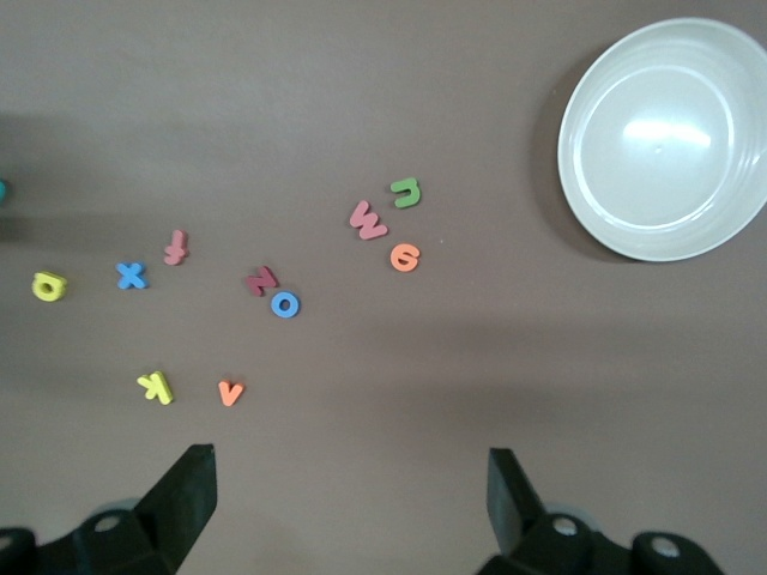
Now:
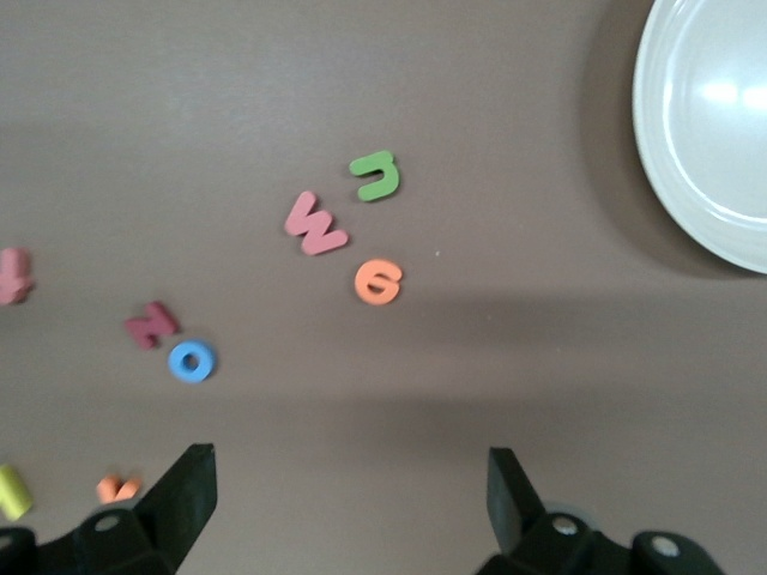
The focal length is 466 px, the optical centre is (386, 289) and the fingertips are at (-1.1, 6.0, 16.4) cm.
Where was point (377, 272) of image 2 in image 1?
[404, 251]
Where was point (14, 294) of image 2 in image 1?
[179, 258]
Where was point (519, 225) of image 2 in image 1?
[492, 226]
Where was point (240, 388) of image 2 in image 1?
[314, 323]
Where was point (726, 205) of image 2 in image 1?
[617, 215]
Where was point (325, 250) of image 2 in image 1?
[373, 237]
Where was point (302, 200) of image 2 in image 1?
[361, 206]
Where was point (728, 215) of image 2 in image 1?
[617, 222]
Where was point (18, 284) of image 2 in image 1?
[181, 252]
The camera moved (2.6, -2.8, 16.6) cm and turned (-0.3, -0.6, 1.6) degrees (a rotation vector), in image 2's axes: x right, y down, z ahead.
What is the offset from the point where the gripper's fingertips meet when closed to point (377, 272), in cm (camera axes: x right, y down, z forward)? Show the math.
Match in image 1: (404, 251)
Lens distortion: small
Corrected for the turn = (404, 251) rotated by (0.3, 0.6, -1.6) degrees = (408, 248)
Parallax in x = 408 − 377 = 31 px
Pixels from centre = 408 − 386 = 22 px
Depth = (focal length × move right − pixels from centre × move ahead) ÷ parallax = (466 × 2.6 − 22 × 16.6) ÷ 31 = (1211.6 − 365.2) ÷ 31 = 846.4 ÷ 31 = 27.3 cm
Right of the camera = (x − centre x) × depth ÷ focal length = (377 − 386) × 27.3 ÷ 466 = -0.5 cm
Down from the camera = (y − centre y) × depth ÷ focal length = (272 − 289) × 27.3 ÷ 466 = -1.0 cm
Offset = (right, down, depth) − fingertips = (-0.5, -1.0, 27.3) − (-1.1, 6.0, 16.4) = (0.6, -7.0, 10.9) cm
Between the fingers? no
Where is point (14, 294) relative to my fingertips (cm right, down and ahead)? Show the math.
Match in image 1: (179, 258)
Lens distortion: small
Corrected for the turn = (179, 258) rotated by (0.3, 0.6, -1.6) degrees = (184, 261)
Parallax in x = 184 − 14 = 170 px
Pixels from centre = 184 − 386 = -202 px
Depth = (focal length × move right − pixels from centre × move ahead) ÷ parallax = (466 × 2.6 − (-202) × 16.6) ÷ 170 = (1211.6 − (-3353.2)) ÷ 170 = 4564.8 ÷ 170 = 26.9 cm
Right of the camera ≈ -21.8 cm
Down from the camera ≈ 0.3 cm
Offset = (right, down, depth) − fingertips = (-21.8, 0.3, 26.9) − (-1.1, 6.0, 16.4) = (-20.7, -5.7, 10.5) cm
Between the fingers? no
